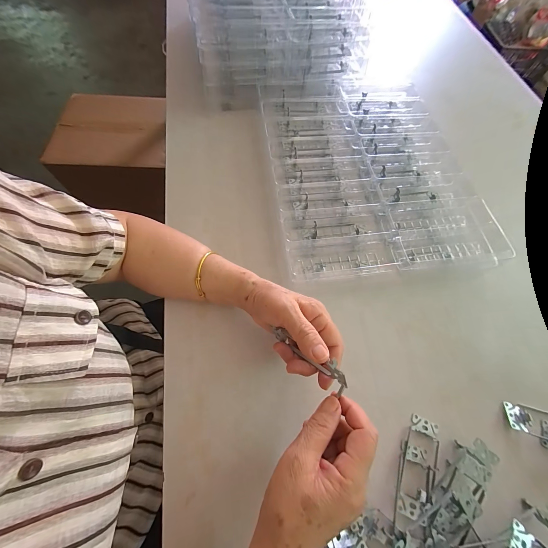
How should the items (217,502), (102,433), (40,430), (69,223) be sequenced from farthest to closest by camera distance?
(217,502) → (69,223) → (102,433) → (40,430)

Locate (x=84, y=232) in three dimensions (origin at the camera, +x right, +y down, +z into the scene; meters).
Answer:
(-0.206, -0.045, 0.274)

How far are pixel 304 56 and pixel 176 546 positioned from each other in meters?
0.76

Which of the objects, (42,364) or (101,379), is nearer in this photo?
(42,364)

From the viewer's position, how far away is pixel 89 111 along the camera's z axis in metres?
0.89

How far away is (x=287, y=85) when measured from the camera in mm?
512

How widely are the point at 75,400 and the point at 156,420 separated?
0.627ft

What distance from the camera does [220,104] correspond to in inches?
21.37

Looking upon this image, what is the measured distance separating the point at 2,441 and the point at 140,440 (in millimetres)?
206

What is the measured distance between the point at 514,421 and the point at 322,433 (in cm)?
28.4

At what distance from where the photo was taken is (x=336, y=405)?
0.25 m

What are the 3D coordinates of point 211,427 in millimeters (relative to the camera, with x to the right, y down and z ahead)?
(-78, 193, 316)

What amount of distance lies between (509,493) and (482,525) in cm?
5.3

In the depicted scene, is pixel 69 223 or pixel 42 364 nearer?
pixel 42 364

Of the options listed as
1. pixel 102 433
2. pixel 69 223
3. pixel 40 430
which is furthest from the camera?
pixel 69 223

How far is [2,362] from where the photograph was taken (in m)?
0.17

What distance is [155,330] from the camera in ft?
1.52

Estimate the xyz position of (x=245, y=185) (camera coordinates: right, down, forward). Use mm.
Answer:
(-54, -169, 482)

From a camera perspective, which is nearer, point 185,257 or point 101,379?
point 101,379

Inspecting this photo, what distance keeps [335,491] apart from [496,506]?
0.791ft

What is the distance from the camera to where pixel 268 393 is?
337 mm

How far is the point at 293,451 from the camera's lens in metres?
0.22

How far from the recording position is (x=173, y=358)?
1.130 ft
